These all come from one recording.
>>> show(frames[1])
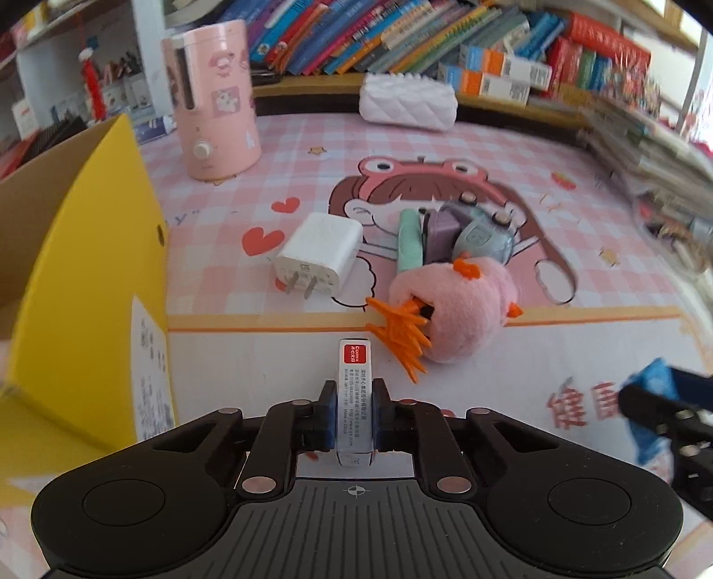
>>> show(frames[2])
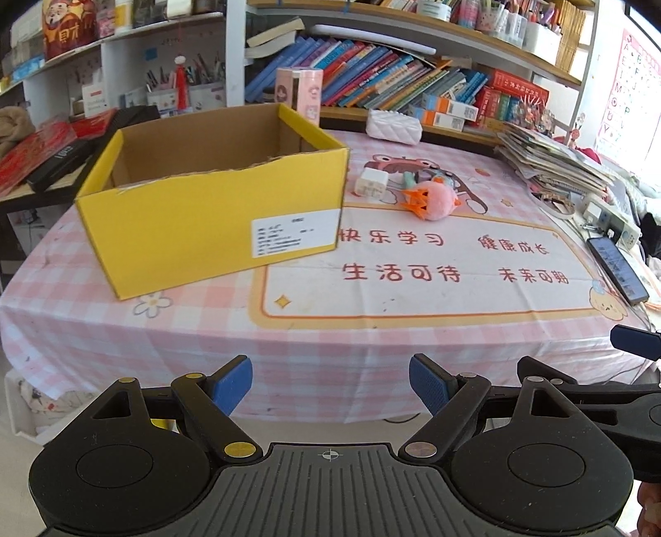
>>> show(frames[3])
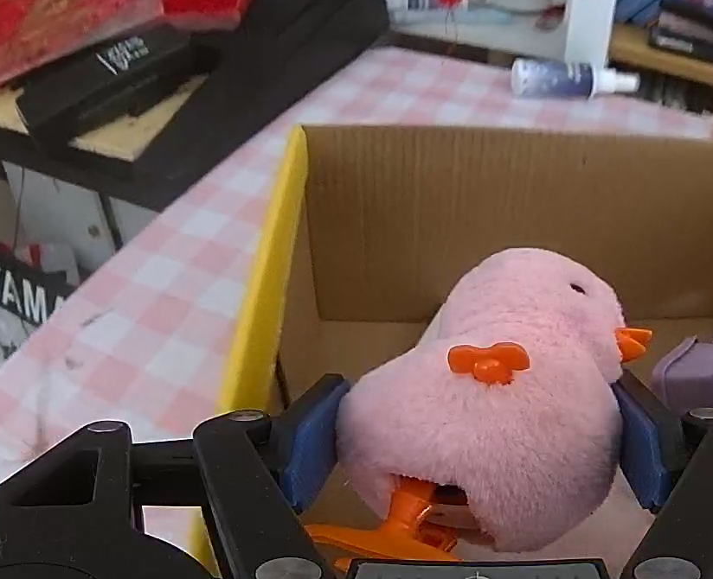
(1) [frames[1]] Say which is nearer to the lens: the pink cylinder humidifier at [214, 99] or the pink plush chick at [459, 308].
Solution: The pink plush chick
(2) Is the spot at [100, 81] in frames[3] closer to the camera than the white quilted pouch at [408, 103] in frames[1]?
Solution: Nope
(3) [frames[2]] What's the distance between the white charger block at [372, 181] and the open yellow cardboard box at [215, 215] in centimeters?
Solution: 24.9cm
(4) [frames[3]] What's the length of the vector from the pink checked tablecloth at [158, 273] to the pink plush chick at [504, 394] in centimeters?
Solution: 30.9cm
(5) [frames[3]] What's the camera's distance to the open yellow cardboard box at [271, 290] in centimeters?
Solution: 21.0cm
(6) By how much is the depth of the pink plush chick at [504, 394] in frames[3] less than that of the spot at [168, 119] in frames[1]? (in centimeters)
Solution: 27.6cm
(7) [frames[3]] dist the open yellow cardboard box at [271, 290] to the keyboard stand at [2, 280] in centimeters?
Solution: 98.7cm
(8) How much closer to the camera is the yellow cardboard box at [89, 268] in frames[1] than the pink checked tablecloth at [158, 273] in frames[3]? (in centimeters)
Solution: 28.0cm
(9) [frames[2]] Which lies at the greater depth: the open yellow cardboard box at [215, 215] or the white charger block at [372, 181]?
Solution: The white charger block
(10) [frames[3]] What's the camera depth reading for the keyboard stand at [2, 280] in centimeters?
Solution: 100.0cm
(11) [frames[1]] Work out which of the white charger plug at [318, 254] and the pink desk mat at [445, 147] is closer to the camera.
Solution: The white charger plug
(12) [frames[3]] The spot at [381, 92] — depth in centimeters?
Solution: 55.3cm
